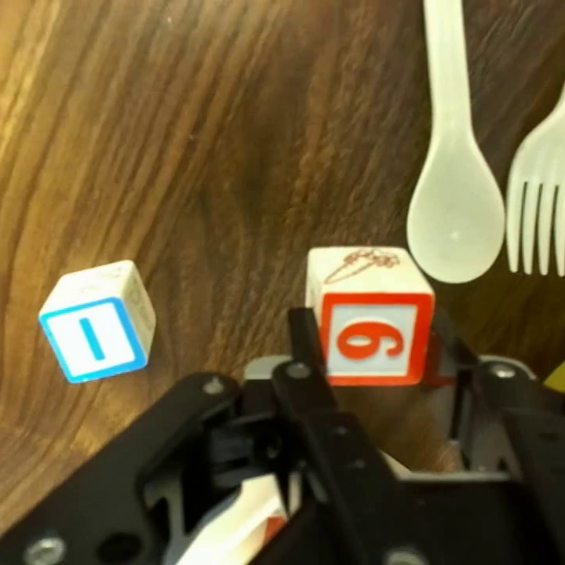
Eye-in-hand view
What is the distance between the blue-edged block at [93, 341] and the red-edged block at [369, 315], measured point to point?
Around 97 millimeters
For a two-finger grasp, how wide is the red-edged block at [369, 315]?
Around 32 millimeters
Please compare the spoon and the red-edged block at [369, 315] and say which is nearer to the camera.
The red-edged block
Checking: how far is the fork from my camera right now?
Around 213 millimeters
